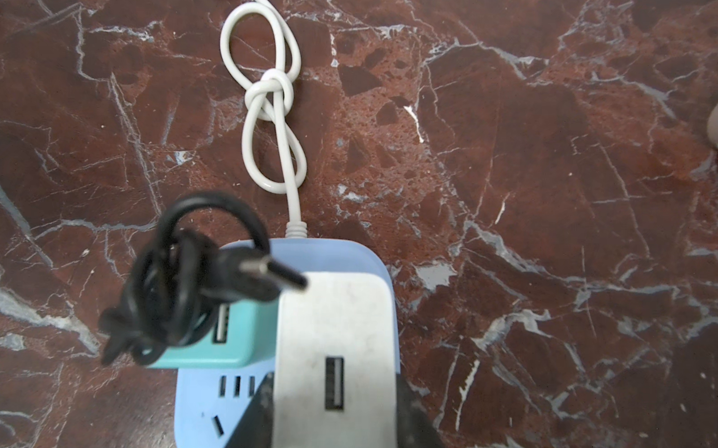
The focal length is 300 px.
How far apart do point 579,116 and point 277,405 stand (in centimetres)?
22.8

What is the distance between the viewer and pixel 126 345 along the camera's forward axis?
7.8 cm

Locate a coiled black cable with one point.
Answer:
(176,288)

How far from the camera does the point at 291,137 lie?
19.0cm

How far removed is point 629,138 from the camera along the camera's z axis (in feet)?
0.655

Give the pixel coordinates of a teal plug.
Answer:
(231, 339)

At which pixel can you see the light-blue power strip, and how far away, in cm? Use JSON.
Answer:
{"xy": [198, 413], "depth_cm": 12.2}

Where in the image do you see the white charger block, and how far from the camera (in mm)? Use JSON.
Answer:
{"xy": [332, 353], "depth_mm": 82}

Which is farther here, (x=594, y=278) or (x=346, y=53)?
(x=346, y=53)

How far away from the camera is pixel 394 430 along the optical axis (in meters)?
0.080

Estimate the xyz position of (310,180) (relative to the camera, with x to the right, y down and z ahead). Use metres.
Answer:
(-0.031, -0.026, 0.187)

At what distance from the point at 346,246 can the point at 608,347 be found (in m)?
0.142

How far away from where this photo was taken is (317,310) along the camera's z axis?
0.276 feet

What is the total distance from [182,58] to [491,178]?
22.8cm

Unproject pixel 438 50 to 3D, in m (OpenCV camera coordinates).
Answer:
(0.054, -0.113, 0.214)

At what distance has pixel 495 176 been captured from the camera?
0.191 m

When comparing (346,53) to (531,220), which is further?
(346,53)

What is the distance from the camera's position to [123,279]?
168mm

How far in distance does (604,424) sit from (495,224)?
0.100m

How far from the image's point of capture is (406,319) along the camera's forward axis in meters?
0.168
